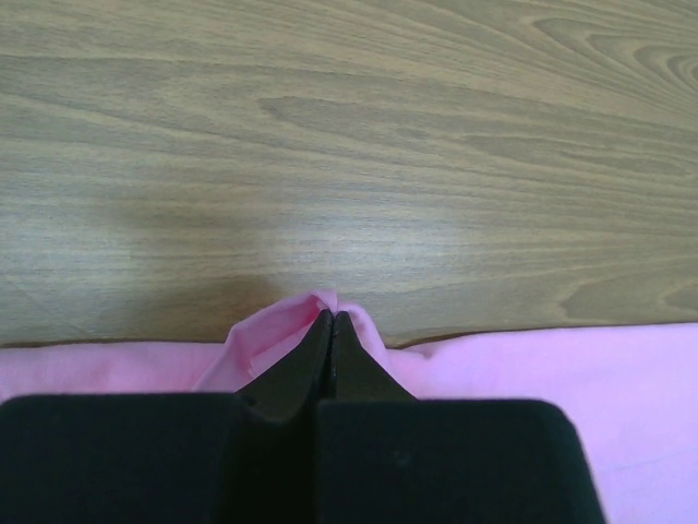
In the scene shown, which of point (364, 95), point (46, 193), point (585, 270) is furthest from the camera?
point (585, 270)

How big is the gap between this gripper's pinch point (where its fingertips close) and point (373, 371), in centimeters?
5.9

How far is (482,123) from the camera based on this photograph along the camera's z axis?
9.50 inches

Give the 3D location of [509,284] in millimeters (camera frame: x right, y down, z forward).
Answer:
(95, 10, 257)

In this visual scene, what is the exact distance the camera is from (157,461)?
0.031 meters

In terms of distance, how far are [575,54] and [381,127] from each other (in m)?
0.149

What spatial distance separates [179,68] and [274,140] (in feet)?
0.159

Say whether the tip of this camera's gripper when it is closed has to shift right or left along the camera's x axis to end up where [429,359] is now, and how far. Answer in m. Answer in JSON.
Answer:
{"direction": "right", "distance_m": 0.049}

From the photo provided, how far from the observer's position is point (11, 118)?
0.158m

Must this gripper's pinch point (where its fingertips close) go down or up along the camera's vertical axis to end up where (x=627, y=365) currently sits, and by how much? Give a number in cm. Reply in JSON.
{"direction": "down", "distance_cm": 5.1}

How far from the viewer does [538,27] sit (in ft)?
0.828

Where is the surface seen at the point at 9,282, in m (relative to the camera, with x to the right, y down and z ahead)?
(-0.131, 0.006, 0.161)

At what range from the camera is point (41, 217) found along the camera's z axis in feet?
0.538

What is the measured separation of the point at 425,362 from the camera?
234 millimetres

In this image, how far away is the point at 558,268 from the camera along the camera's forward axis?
272mm

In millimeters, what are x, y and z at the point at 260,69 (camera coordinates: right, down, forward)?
(-41, -89, 192)

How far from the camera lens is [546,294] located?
270 mm

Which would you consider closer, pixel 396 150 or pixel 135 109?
pixel 135 109

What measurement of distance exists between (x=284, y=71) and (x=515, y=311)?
0.188m

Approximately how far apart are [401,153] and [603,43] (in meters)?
0.170

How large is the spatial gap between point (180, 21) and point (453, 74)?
138mm

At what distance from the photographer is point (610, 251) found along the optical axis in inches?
11.43

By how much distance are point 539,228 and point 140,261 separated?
0.223 meters

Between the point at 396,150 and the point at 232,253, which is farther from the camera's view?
the point at 396,150

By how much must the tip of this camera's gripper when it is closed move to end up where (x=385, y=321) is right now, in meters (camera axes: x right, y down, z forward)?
(0.024, 0.010, 0.077)

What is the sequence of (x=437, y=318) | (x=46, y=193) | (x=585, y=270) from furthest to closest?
1. (x=585, y=270)
2. (x=437, y=318)
3. (x=46, y=193)

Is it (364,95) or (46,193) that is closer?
(46,193)
